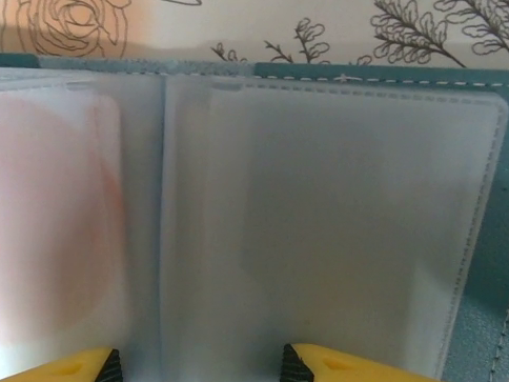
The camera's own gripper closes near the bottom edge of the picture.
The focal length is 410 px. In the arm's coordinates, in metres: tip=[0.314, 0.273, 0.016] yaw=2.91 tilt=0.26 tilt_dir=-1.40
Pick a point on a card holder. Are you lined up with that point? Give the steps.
Card holder: pixel (337, 218)
Going straight down, the gripper lands at: (203, 363)
Offset right in the picture ≈ 0.028 m
Offset up in the picture ≈ 0.033 m
Picture right, in the arm's axes = (cos(yaw), sin(yaw)) = (cos(2.91), sin(2.91)) = (-0.973, 0.230)
Picture up, in the arm's axes = (-sin(yaw), cos(yaw)) = (-0.230, -0.973)
Move = offset right × picture right + offset up × picture up = 0.028 × (-0.973, 0.230) + 0.033 × (-0.230, -0.973) = (-0.035, -0.026) m
New position = tip + move = (0.314, 0.273) + (-0.035, -0.026) = (0.279, 0.247) m
Distance to move = √((-0.035)² + (-0.026)²) = 0.044 m
Lined up (within 0.02 m)? 0.044 ≥ 0.02, so no
